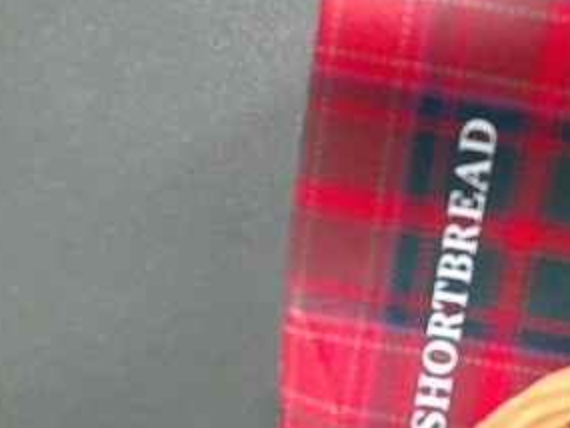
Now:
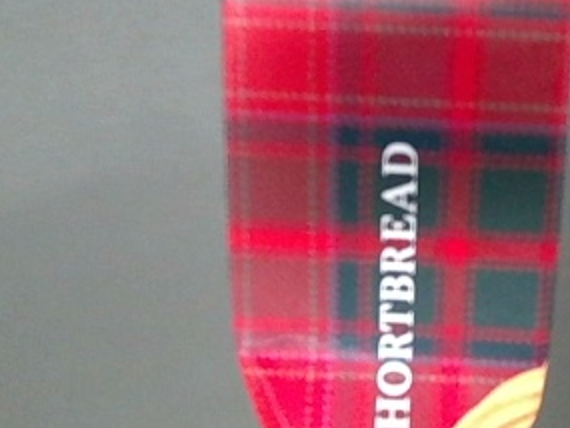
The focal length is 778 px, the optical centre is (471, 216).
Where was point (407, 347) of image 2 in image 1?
moved
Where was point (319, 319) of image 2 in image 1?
moved
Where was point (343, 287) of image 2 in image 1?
moved
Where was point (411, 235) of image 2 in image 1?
moved
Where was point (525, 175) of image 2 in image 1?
moved
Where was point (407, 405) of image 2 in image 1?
moved
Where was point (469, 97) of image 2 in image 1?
moved
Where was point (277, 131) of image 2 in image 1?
moved
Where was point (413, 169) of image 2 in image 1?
moved
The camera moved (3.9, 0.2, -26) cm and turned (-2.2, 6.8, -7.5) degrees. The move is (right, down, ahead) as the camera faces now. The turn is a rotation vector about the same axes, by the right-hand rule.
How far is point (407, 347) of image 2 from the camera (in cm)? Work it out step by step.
Same point in image 1: it moved, so can't triangulate
Depth ~ 8.5 cm
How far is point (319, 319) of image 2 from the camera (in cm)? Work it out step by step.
Same point in image 1: it moved, so can't triangulate
Depth ~ 8.4 cm
